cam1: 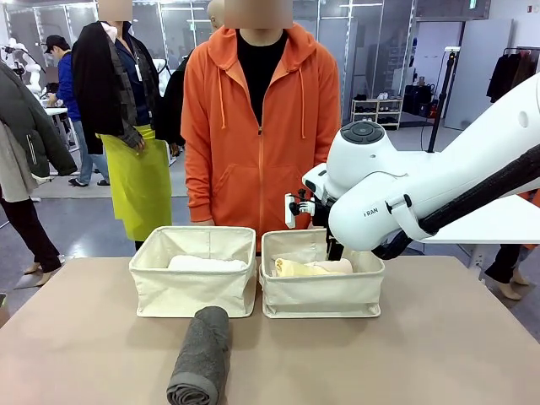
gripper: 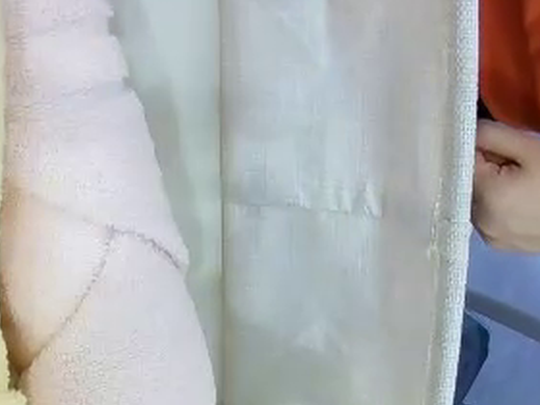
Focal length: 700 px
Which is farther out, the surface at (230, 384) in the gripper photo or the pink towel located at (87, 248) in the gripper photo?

The surface at (230, 384) in the gripper photo

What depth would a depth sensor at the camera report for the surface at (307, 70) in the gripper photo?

26.8 cm

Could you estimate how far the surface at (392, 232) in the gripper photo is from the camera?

25.0 cm

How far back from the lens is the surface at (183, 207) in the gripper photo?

31.0 cm

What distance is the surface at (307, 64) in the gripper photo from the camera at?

26.8 cm

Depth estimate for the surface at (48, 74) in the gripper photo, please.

18.7 cm

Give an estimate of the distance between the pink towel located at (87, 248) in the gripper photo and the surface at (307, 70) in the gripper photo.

11.5 cm

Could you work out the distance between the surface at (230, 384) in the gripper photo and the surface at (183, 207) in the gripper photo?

9.3 cm

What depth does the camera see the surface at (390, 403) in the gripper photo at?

26.3 cm

